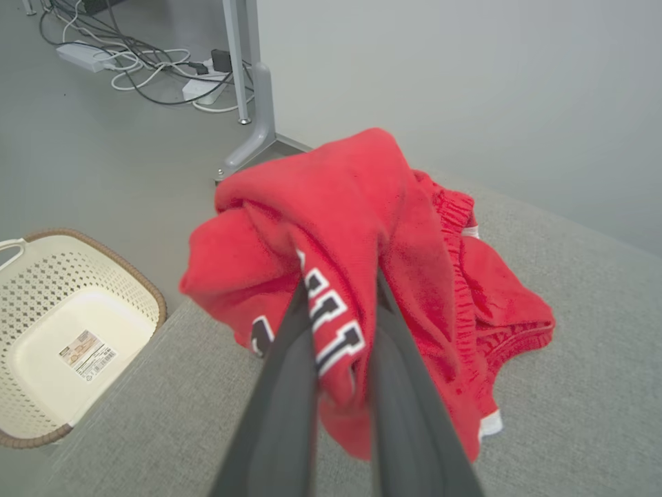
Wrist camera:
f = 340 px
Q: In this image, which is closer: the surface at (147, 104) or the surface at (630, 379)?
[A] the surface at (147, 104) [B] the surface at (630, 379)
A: B
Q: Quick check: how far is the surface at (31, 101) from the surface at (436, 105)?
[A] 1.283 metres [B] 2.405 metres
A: A
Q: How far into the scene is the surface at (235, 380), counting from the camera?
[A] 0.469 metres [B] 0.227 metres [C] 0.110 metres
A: B
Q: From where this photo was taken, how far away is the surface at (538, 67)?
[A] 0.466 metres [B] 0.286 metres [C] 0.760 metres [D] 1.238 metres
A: A
